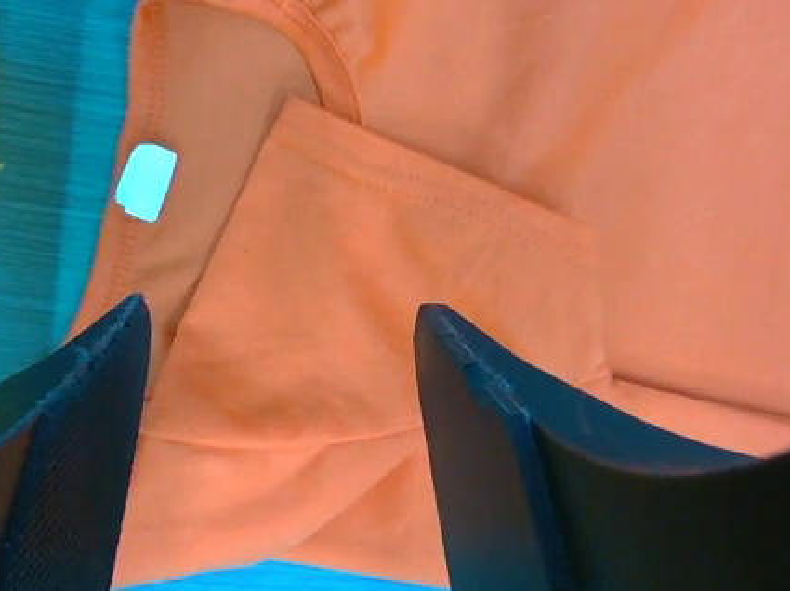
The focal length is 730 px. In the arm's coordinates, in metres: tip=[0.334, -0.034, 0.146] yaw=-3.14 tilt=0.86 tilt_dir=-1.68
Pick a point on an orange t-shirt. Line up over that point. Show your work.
Orange t-shirt: at (528, 54)
Where the gripper would land: (250, 265)
Error right in the image ≈ 0.110 m
Error up in the image ≈ 0.083 m
Image right, in the arm's axes = (cos(yaw), sin(yaw)) = (cos(-3.14), sin(-3.14)) = (-1.000, -0.002)
Image up, in the arm's axes = (-sin(yaw), cos(yaw)) = (0.002, -1.000)
Move = error right × image right + error up × image up = 0.110 × (-1.000, -0.002) + 0.083 × (0.002, -1.000) = (-0.110, -0.083) m
Target = tip + move = (0.334, -0.034) + (-0.110, -0.083) = (0.224, -0.117) m
Distance to move = √((-0.110)² + (-0.083)²) = 0.138 m
Lined up already (within 0.02 m)? 0.138 ≥ 0.02, so no
